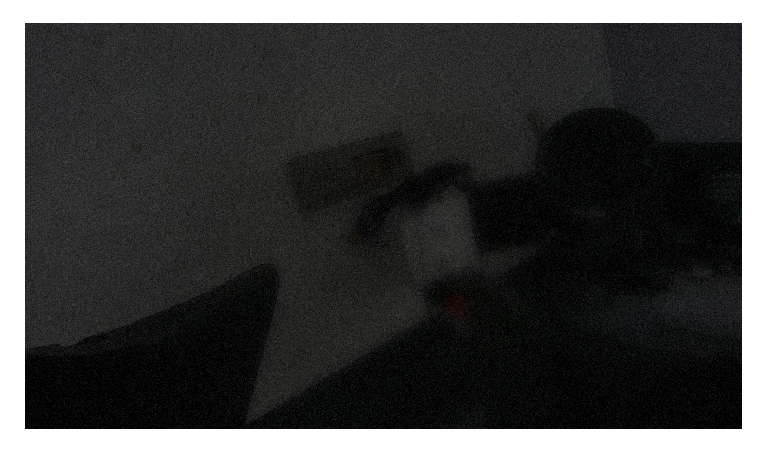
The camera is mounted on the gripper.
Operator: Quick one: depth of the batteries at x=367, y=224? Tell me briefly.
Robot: It's about 36.8 cm away.
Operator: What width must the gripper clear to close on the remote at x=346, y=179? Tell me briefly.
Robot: roughly 5.0 cm
